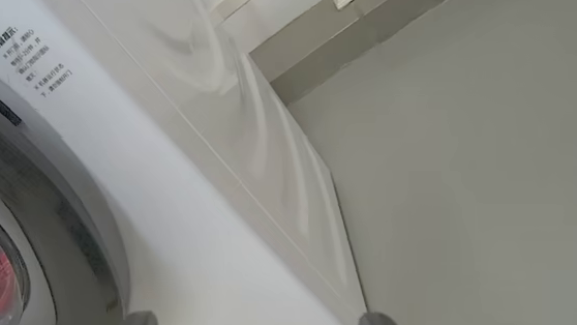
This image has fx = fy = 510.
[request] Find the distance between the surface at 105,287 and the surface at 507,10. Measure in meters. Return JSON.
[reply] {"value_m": 0.891}
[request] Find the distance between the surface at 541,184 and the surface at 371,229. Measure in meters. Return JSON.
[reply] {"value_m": 0.230}
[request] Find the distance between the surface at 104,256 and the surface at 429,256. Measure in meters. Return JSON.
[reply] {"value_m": 0.450}
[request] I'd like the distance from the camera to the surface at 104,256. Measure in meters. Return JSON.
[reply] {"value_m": 0.384}
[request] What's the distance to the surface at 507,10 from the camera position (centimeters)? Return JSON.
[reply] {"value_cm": 101.7}
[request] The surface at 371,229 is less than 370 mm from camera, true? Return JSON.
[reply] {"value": false}
